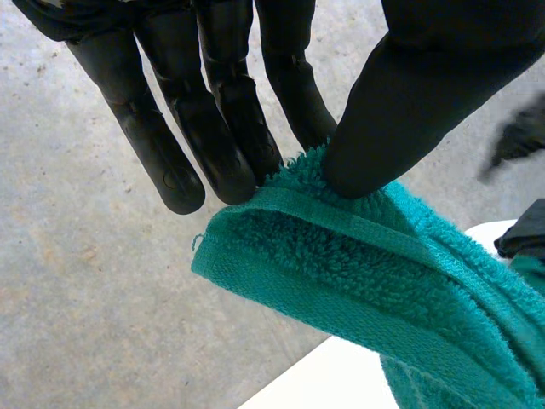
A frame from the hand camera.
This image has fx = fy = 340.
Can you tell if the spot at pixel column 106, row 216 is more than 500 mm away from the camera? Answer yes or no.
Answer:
Yes.
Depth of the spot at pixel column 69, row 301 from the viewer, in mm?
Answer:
600
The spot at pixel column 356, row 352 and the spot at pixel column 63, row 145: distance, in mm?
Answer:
685
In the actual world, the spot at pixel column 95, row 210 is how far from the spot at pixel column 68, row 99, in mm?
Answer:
225
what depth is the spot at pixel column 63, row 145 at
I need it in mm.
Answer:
633
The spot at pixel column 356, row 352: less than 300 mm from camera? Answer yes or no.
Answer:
No.
